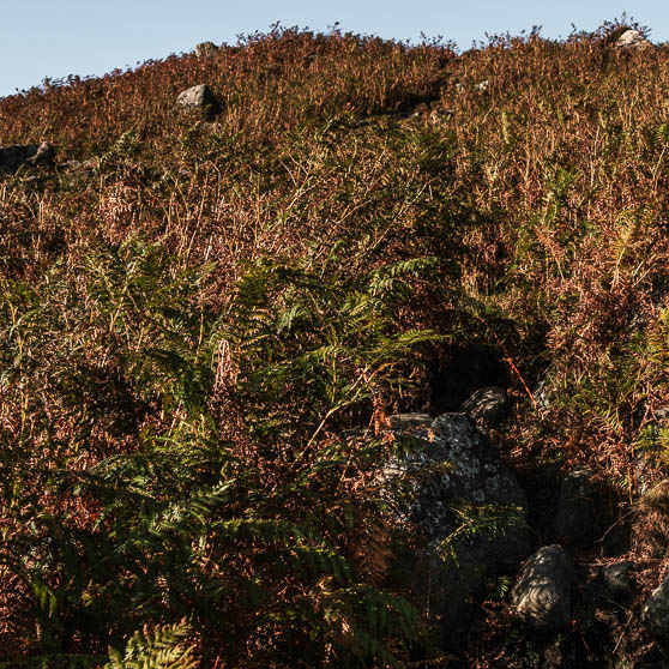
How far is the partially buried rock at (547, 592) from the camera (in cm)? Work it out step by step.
Opposite edges: (547, 545), (547, 628)
Real size ~ 34.5 cm
Apparent size = 628 - 545 = 83 px
Focal length ~ 830 px
Depth = focal length * real size / apparent size = 830 * 34.5 / 83 = 345.0 cm
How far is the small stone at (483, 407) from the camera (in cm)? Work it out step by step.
Opposite edges: (461, 407), (510, 407)
Real size ~ 27.0 cm
Apparent size = 510 - 461 = 49 px
Depth = focal length * real size / apparent size = 830 * 27.0 / 49 = 457.3 cm
